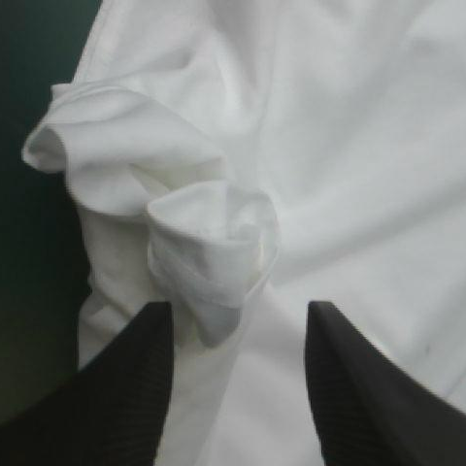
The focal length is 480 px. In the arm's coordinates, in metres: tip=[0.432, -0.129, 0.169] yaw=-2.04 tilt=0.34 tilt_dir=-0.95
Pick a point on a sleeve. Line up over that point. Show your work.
Sleeve: at (214, 233)
Going straight down, the gripper lands at: (235, 316)
Error right in the image: about -0.006 m
Error up in the image: about 0.025 m
Image right, in the arm's axes = (cos(yaw), sin(yaw)) = (cos(-2.04), sin(-2.04)) = (-0.452, -0.892)
Image up, in the arm's axes = (-sin(yaw), cos(yaw)) = (0.892, -0.452)
Move = error right * image right + error up * image up = -0.006 * (-0.452, -0.892) + 0.025 * (0.892, -0.452) = (0.025, -0.006) m
New position = tip + move = (0.432, -0.129) + (0.025, -0.006) = (0.457, -0.135) m
Length of the move = sqrt(0.025^2 + (-0.006)^2) = 0.026 m
Lined up to begin with (within 0.02 m)? 0.026 >= 0.02, so no
